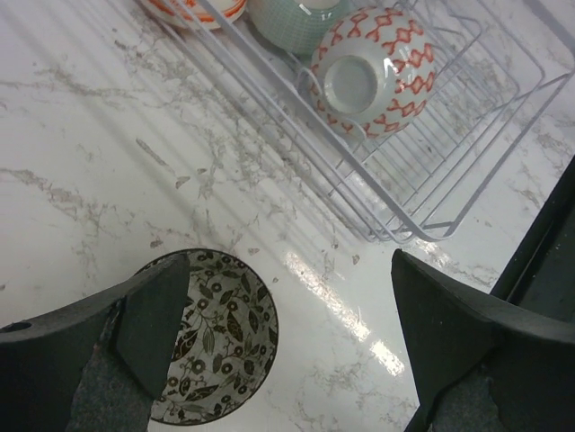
Where is the black floral bowl @ x=216, y=337 left-right relative to the gripper fingers, and how far, in centimeters?
left: 6.1 cm
Estimate the camera's range to the black floral bowl @ x=216, y=337. I need it in centimeters.
about 28.9 cm
